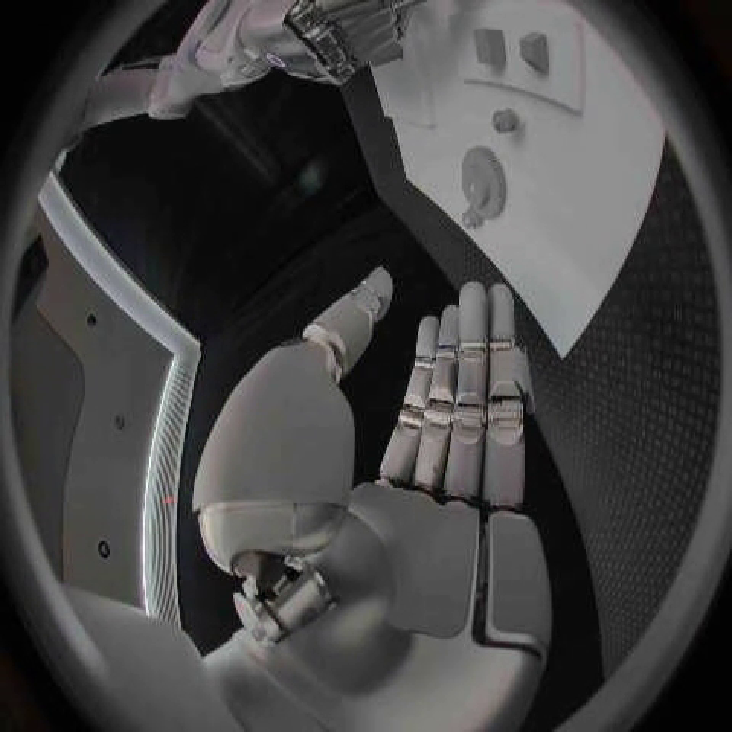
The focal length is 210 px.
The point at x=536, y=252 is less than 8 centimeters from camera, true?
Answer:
nope
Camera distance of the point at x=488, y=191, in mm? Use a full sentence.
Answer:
The point at x=488, y=191 is at a depth of 139 millimeters.
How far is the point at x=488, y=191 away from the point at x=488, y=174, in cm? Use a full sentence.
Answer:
The straight-line distance between the point at x=488, y=191 and the point at x=488, y=174 is 1.2 centimeters.
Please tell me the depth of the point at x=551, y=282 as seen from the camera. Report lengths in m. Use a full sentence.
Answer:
The point at x=551, y=282 is at a depth of 0.124 meters.
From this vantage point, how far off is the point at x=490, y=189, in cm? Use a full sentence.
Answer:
The z-distance from the camera to the point at x=490, y=189 is 13.6 centimeters.
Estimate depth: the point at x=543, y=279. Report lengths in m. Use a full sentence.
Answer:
The point at x=543, y=279 has a depth from the camera of 0.131 meters.
